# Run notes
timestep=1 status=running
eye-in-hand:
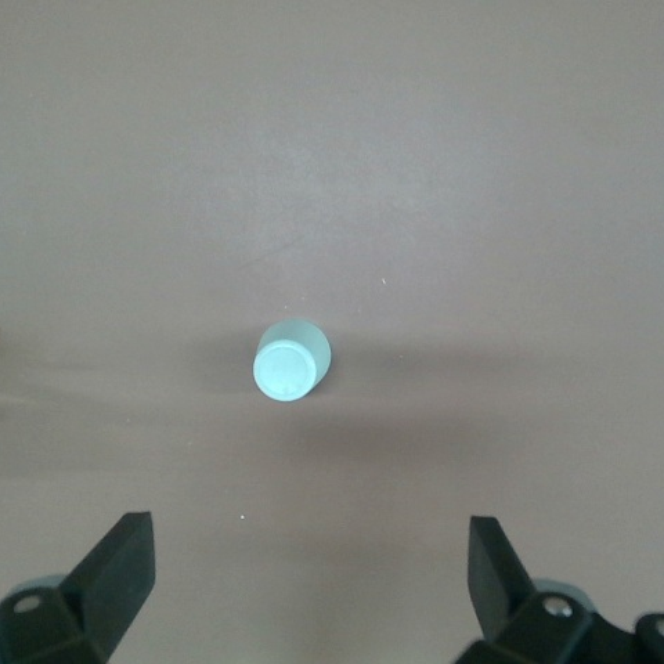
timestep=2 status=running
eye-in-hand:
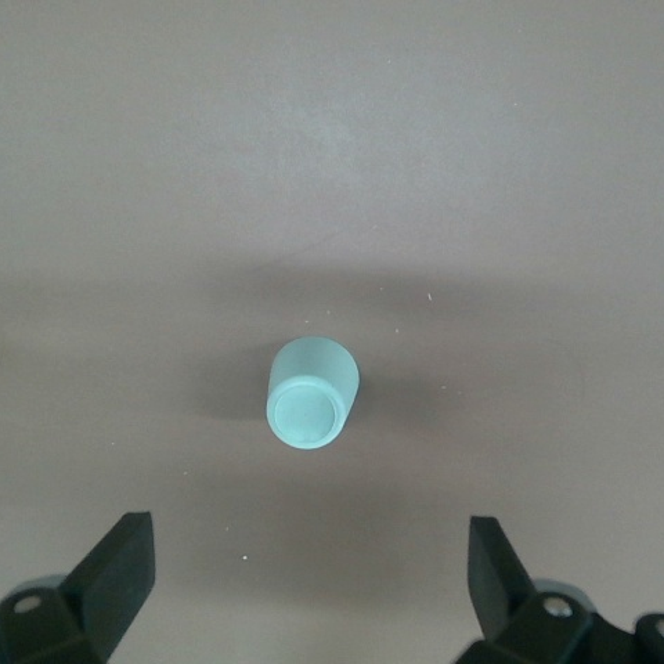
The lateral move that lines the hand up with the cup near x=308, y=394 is 1.7 centimetres to the left.
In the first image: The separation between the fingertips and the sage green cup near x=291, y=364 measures 31.9 centimetres.
